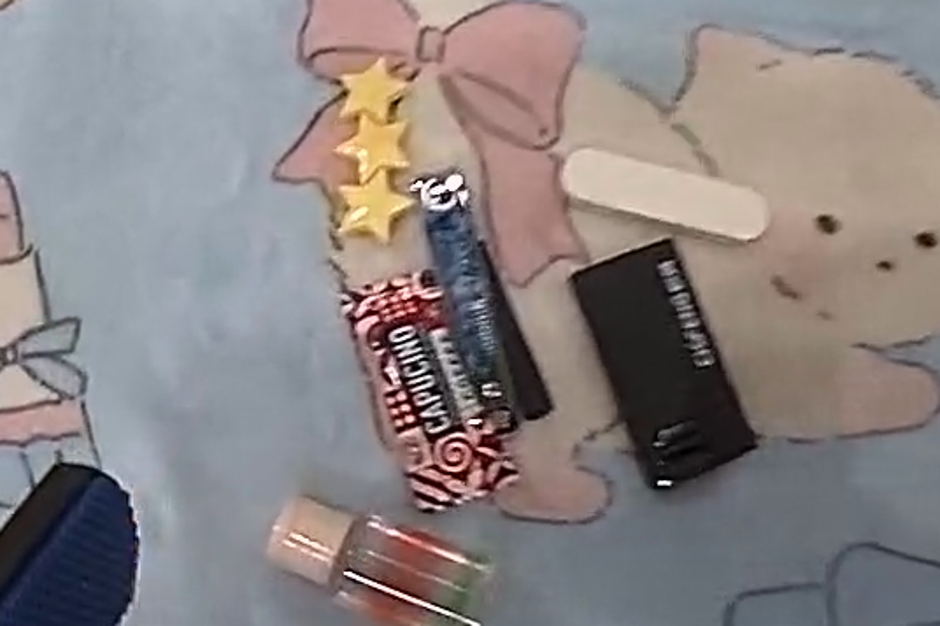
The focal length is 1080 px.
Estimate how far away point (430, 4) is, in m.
0.301
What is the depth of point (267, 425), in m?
0.257
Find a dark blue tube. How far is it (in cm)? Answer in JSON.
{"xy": [486, 311], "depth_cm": 27.3}
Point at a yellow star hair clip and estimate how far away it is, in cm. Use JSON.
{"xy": [372, 144], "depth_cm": 27.9}
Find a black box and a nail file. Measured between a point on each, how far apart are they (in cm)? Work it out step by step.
Black box: at (662, 363), depth: about 27.6 cm
Nail file: at (667, 197), depth: about 29.1 cm
Difference in the image plane: about 4.3 cm
Depth difference = 29.1 - 27.6 = 1.5 cm
Distance = sqrt(difference in the image plane^2 + depth difference^2) = sqrt(4.3^2 + 1.5^2) = 4.6 cm
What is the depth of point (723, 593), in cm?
26.7
